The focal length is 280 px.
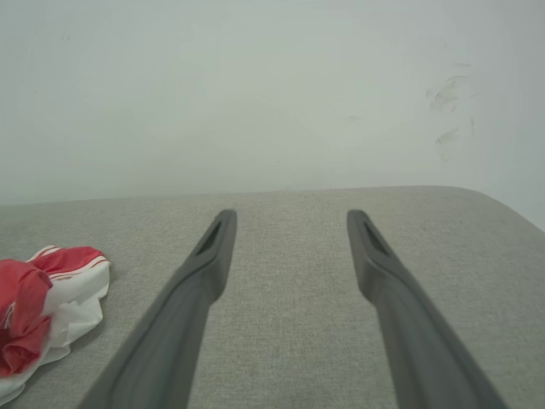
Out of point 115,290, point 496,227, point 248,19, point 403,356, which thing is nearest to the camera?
point 403,356

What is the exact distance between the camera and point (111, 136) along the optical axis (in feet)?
1.951

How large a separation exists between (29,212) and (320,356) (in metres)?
0.484

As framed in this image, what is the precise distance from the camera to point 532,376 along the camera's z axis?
175 mm

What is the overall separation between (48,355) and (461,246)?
0.394m

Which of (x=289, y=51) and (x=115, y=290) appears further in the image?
(x=289, y=51)

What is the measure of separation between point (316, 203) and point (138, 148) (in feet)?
1.387

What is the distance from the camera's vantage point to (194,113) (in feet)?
1.857

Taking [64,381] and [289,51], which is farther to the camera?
[289,51]

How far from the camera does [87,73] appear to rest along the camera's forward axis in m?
0.536

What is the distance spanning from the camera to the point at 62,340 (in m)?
0.212

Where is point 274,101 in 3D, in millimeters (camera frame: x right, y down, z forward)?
(4, -206, 550)

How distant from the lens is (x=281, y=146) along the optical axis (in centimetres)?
59.3

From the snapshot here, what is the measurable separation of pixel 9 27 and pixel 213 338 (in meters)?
0.672

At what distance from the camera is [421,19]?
471mm

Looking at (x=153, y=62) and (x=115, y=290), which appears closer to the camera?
(x=115, y=290)

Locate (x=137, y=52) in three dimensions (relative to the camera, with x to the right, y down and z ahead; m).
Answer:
(-0.248, -0.280, 0.515)

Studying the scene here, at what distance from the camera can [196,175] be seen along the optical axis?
2.075 ft

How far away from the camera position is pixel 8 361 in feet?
0.588

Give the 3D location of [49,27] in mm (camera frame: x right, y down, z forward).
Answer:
(-403, -321, 498)

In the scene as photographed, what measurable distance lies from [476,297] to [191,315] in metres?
0.268

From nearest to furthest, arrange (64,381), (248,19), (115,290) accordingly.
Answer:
(64,381), (115,290), (248,19)

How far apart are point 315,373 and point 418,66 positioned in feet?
1.828
